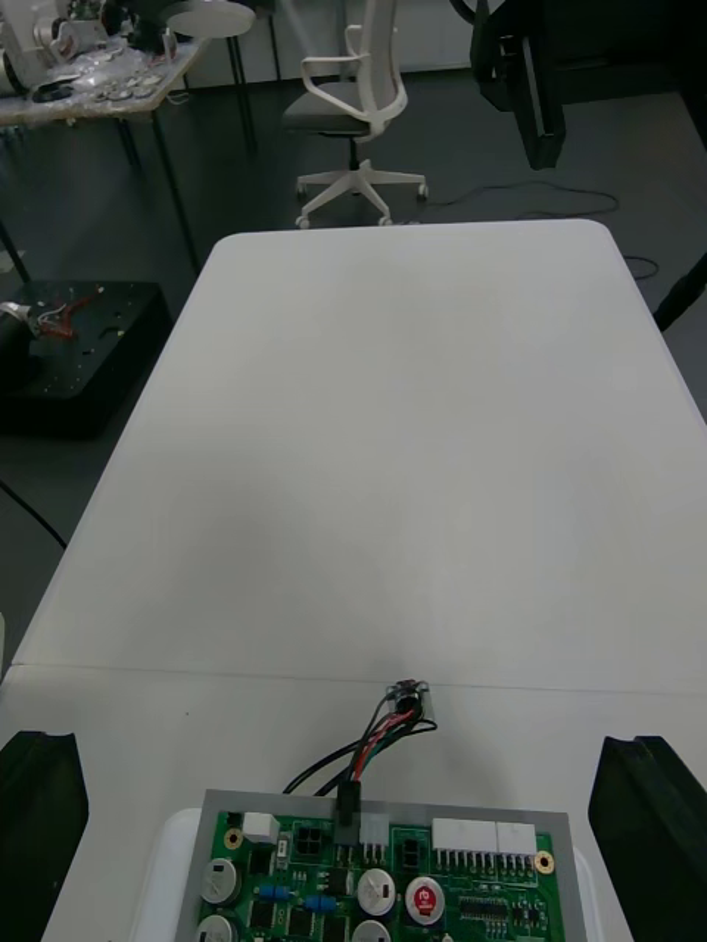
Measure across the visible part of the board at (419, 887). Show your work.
Actual span ≈ 15.5 cm
Edge pixels: (239, 876), (558, 896)
Span in pixels = √((558 - 239)² + (896 - 876)²) = 320 px
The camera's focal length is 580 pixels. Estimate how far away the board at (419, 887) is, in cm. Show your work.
Distance from the camera = focal length · actual span / span in pixels = 580 · 15.5 / 320 = 28.1 cm
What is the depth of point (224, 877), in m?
0.278
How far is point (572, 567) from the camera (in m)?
0.561
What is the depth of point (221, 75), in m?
4.139
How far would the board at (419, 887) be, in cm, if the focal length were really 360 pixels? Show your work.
Distance from the camera = focal length · actual span / span in pixels = 360 · 15.5 / 320 = 17.4 cm
